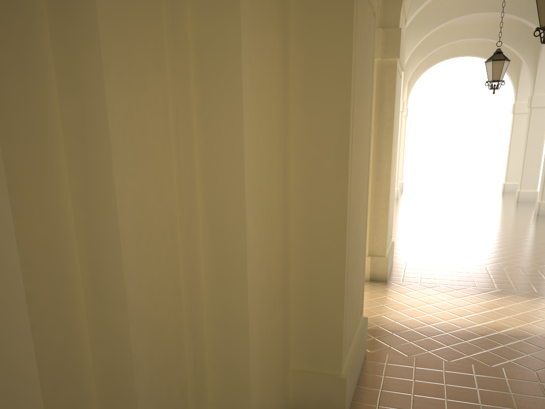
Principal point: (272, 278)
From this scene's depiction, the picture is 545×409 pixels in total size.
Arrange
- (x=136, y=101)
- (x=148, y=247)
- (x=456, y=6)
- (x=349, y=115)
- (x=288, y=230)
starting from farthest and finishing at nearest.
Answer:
(x=456, y=6), (x=288, y=230), (x=349, y=115), (x=148, y=247), (x=136, y=101)

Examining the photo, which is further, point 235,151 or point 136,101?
point 235,151

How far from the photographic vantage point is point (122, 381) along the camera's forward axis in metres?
2.43

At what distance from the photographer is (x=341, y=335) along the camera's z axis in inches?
153

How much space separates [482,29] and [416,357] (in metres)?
17.3

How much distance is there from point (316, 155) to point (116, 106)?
1.80 m

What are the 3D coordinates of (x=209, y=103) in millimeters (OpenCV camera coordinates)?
(-359, -1004, 2672)

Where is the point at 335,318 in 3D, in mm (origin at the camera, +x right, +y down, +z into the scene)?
(521, 325, 3853)

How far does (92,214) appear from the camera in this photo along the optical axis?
86.8 inches

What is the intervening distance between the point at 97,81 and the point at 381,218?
21.2ft

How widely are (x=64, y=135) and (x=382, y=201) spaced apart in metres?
6.41

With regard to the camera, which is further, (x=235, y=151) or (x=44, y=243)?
(x=235, y=151)

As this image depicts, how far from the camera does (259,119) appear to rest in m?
2.88

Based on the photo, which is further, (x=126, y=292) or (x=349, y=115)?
(x=349, y=115)

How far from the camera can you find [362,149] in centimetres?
417

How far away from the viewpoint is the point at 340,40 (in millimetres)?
3285

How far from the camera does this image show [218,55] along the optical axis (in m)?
2.58

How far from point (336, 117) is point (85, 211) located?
79.4 inches

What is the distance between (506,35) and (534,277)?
13.5 meters

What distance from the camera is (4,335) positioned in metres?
2.11

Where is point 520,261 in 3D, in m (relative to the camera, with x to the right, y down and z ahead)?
(4.99, -0.34, 9.37)

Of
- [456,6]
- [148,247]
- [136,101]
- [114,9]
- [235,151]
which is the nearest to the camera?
[114,9]

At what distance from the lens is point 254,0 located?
2.66 m
